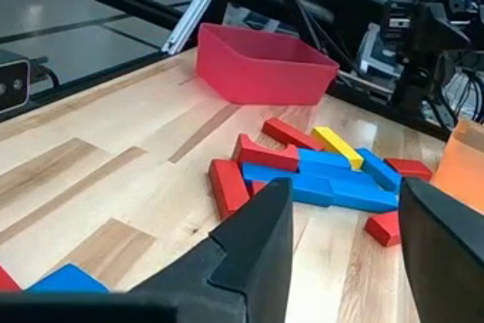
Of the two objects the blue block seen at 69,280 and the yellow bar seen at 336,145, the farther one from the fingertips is the yellow bar.
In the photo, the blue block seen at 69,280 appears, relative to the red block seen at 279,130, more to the left.
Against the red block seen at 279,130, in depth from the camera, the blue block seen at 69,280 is closer.
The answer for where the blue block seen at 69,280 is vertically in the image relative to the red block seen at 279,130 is down.
